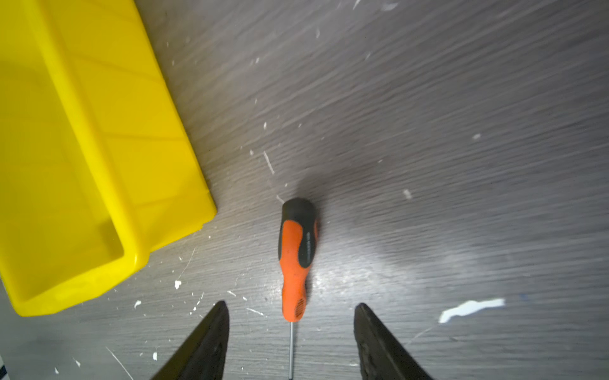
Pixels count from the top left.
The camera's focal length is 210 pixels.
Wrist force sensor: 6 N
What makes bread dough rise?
Yeast
What's the camera depth reading for the larger white scrap seen at (x=471, y=309)?
0.12 m.
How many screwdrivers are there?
There is one screwdriver.
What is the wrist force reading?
6 N
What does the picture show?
An orange and black screwdriver lies on a dark, scuffed surface near a yellow bin, with two black gripper fingers at the bottom edge.
